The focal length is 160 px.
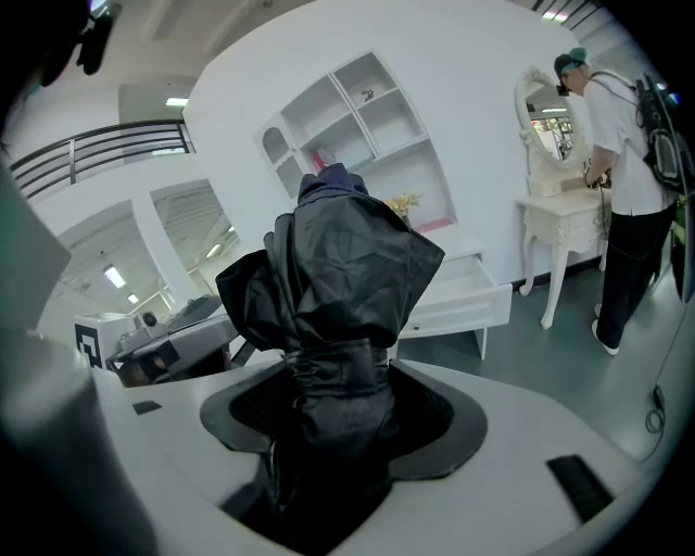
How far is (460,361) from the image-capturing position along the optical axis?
34.31 inches

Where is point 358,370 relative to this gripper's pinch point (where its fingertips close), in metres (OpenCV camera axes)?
(0.014, -0.002, -0.023)

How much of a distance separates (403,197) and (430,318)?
2.169 ft

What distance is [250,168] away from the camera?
1.274 meters

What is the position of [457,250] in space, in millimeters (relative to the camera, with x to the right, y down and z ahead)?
(470, -115, 610)

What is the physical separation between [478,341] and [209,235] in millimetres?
5276

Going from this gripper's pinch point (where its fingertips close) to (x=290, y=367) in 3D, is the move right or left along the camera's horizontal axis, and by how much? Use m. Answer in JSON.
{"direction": "left", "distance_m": 0.028}

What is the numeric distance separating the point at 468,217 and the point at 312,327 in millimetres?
1280

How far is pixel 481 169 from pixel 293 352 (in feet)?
4.381

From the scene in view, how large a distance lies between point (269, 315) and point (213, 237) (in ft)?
16.772

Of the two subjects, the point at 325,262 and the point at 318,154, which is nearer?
the point at 325,262

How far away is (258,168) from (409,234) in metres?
1.719

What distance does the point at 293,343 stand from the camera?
0.310ft

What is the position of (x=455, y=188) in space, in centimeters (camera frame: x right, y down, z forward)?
(58.9, -48.0, 72.5)

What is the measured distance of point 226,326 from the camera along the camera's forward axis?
0.119 meters

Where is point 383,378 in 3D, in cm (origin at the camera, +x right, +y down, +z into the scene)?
(2.3, 6.1, 9.0)

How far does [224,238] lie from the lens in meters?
3.834

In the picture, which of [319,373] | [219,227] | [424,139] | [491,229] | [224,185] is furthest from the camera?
[219,227]

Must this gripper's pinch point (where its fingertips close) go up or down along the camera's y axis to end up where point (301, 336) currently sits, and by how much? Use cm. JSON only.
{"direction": "up", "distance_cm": 1.9}

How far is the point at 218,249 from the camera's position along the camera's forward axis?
13.474 feet

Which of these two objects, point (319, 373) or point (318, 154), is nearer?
point (319, 373)

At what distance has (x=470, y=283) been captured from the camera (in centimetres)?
57.8

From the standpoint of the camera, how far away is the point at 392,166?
0.954 meters

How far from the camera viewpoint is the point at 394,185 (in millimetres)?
1011

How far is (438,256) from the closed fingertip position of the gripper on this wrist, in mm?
100

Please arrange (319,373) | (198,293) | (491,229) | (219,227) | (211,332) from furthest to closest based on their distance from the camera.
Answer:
(219,227) > (198,293) > (491,229) > (211,332) > (319,373)

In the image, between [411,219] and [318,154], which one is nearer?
[318,154]
